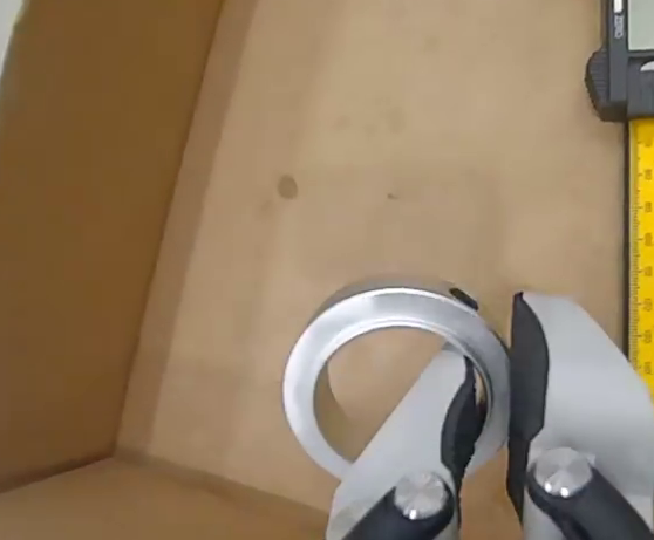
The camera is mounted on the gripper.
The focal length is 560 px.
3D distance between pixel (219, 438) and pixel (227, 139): 102 millimetres
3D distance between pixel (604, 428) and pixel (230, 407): 144 millimetres
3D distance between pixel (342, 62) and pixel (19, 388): 139 millimetres
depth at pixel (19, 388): 182 millimetres
